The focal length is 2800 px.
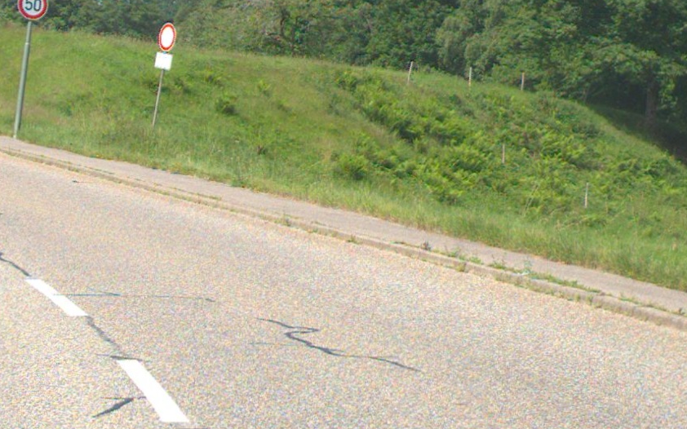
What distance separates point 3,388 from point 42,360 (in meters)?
1.46

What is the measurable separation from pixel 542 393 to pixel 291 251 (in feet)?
36.4

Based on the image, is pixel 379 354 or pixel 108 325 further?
pixel 108 325

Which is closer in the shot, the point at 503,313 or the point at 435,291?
the point at 503,313

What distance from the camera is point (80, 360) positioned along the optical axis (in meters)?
16.6

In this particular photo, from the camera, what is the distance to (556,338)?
1826 cm

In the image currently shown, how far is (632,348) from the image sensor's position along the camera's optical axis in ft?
57.8

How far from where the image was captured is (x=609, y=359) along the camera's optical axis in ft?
55.6

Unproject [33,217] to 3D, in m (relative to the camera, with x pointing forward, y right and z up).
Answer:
(29.77, -3.30, -0.03)

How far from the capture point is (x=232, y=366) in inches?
640

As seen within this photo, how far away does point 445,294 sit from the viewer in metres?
21.6

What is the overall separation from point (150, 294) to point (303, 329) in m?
2.81

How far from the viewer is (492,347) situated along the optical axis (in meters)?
17.5

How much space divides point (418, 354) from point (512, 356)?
22.8 inches

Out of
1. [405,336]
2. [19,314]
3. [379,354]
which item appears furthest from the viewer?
[19,314]

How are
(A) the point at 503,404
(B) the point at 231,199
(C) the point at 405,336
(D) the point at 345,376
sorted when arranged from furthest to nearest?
1. (B) the point at 231,199
2. (C) the point at 405,336
3. (D) the point at 345,376
4. (A) the point at 503,404

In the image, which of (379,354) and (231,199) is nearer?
(379,354)

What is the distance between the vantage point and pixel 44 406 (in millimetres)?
14261

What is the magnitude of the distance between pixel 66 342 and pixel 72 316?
1.77 metres

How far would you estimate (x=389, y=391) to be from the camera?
15.1m

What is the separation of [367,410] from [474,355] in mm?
3144

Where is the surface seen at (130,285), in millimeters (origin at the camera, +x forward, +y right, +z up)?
(21805, -1665, -552)

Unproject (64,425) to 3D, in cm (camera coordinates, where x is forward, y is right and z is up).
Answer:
(1346, -134, -101)
